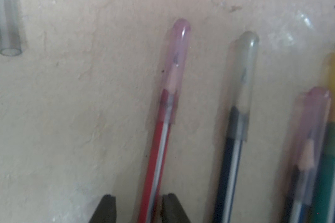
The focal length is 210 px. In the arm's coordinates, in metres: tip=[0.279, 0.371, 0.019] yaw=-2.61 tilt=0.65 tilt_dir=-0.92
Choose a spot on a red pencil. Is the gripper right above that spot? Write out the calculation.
Red pencil: at (155, 164)
Where the gripper would land: (140, 209)
Error right in the picture ≈ 0.007 m
Error up in the picture ≈ 0.019 m
Picture right, in the arm's axes = (cos(yaw), sin(yaw)) = (cos(-2.61), sin(-2.61)) = (-0.862, -0.507)
Picture up, in the arm's axes = (-sin(yaw), cos(yaw)) = (0.507, -0.862)
Move = error right × picture right + error up × picture up = 0.007 × (-0.862, -0.507) + 0.019 × (0.507, -0.862) = (0.004, -0.020) m
Goal = tip + move = (0.279, 0.371) + (0.004, -0.020) = (0.283, 0.351) m
Length of the move = √(0.004² + (-0.020)²) = 0.02040 m
Lined up (within 0.02 m)? 0.02040 ≥ 0.02, so no
